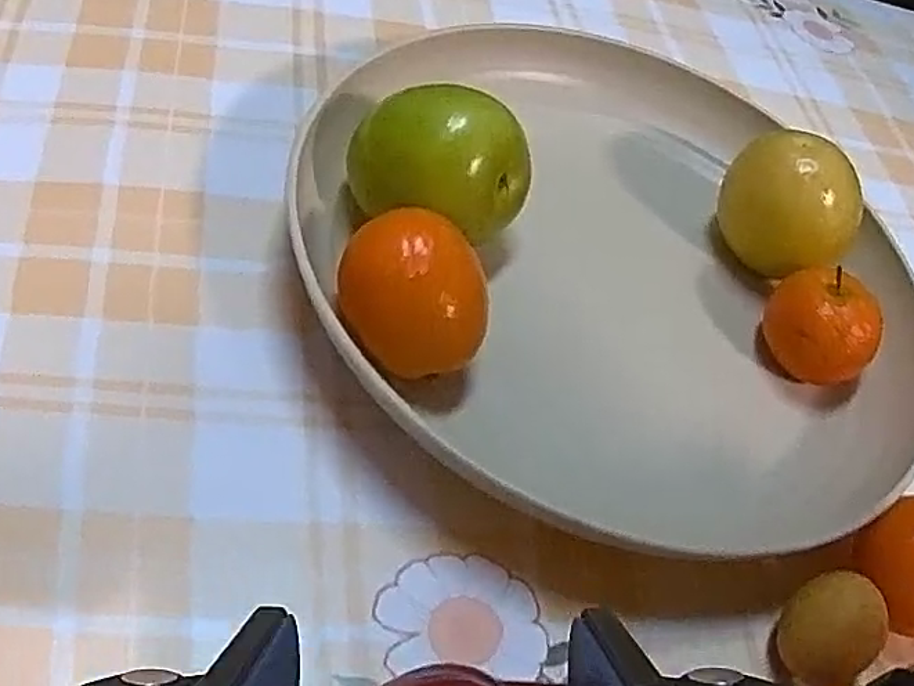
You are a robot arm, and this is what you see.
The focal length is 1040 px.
3D dist the green apple at (445,148) to the orange at (407,280) ... 0.04 m
3D dist the plate at (622,404) to the yellow fruit at (791,198) ... 0.09 m
width (the orange at (407,280)) ... 0.04 m
the plate distance to camera ... 0.27 m
viewer distance to the orange at (407,280) ... 0.24 m
